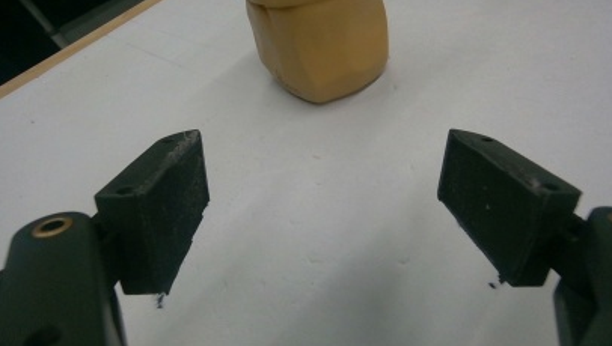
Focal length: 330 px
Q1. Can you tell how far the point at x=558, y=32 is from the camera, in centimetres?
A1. 19.1

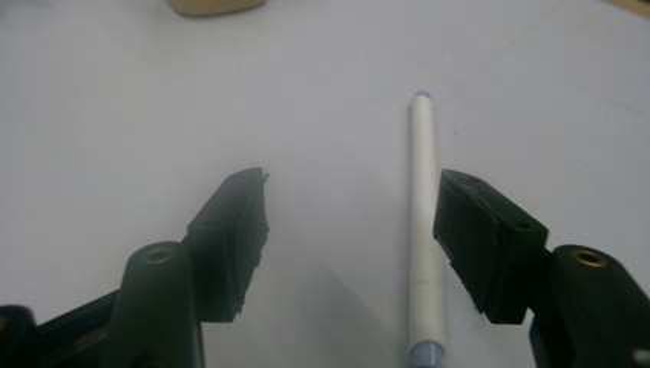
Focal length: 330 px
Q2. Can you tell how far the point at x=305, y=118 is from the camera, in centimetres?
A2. 19.1

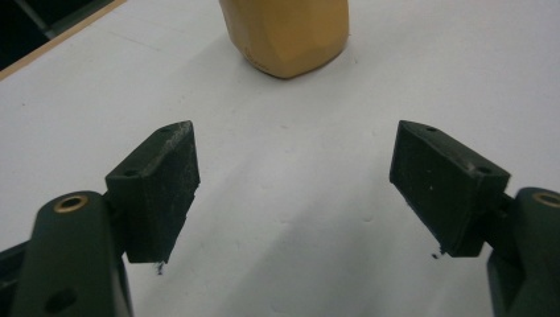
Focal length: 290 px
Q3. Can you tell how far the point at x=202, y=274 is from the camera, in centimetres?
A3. 12.4

